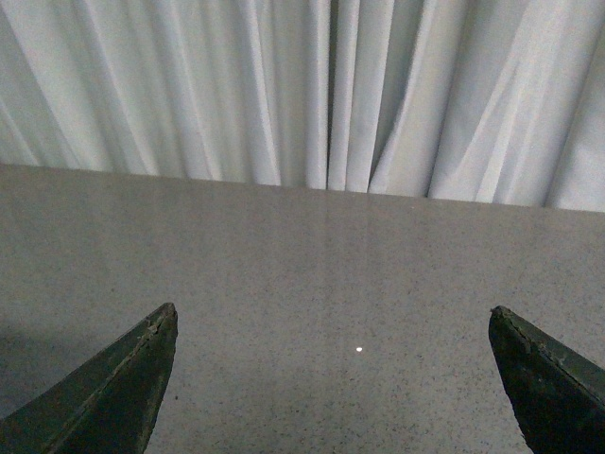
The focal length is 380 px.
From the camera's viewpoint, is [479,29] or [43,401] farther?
[479,29]

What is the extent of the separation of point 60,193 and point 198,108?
0.995ft

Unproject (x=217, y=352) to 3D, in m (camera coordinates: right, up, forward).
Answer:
(-0.084, -0.119, 0.370)

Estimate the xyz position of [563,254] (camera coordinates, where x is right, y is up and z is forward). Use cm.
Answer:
(34.7, -3.1, 49.6)

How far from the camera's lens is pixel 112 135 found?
29.04 inches

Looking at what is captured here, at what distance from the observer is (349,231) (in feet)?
1.823

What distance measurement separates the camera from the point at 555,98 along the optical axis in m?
0.521

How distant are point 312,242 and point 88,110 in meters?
0.532

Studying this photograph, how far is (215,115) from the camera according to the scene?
2.218ft

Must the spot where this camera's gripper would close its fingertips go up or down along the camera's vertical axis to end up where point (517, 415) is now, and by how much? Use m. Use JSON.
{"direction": "down", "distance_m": 0.021}

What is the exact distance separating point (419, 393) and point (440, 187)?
1.245 ft

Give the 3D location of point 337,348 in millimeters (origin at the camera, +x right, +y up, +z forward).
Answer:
(34, -116, 372)

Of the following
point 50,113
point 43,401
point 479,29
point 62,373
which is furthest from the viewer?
point 50,113

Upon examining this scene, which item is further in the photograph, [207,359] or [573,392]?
[207,359]

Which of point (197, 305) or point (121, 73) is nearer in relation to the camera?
point (197, 305)

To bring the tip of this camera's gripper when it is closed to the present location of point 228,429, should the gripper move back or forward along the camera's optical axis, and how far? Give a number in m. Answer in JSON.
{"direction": "forward", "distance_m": 0.203}

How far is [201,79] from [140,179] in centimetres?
23.5

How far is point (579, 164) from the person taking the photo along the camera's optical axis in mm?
543

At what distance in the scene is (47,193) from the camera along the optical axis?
2.253 feet

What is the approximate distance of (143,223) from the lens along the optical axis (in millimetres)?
588

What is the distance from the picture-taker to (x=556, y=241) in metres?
0.521

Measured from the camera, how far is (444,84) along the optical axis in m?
0.541

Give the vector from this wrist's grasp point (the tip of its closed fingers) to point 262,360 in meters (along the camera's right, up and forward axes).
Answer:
(-0.047, -0.102, 0.261)

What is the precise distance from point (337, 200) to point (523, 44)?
0.329 meters

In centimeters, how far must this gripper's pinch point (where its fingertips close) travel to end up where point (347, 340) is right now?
29.6

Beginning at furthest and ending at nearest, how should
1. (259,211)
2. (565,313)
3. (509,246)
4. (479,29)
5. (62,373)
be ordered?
1. (259,211)
2. (509,246)
3. (479,29)
4. (565,313)
5. (62,373)

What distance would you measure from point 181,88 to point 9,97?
14.86 inches
